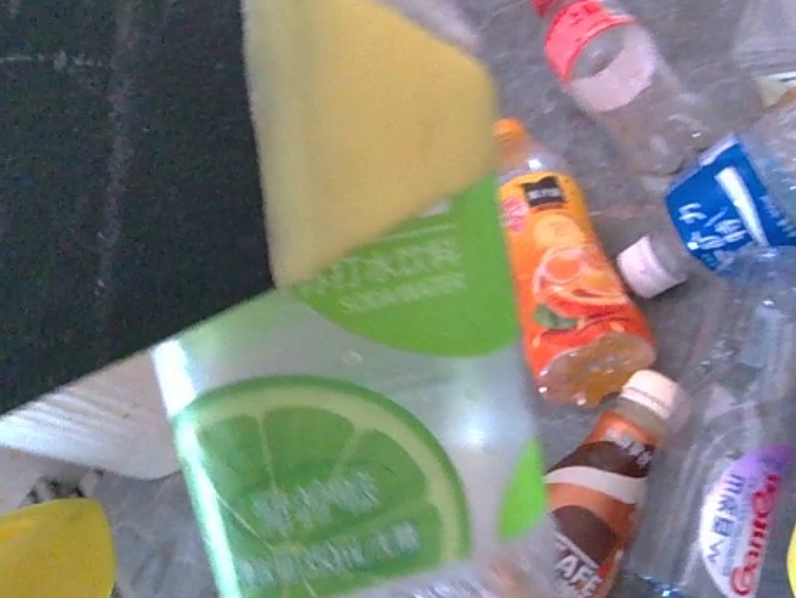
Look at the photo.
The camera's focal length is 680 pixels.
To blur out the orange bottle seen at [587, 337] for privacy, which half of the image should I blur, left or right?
right

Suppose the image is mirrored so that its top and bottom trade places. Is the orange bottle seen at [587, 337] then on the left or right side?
right

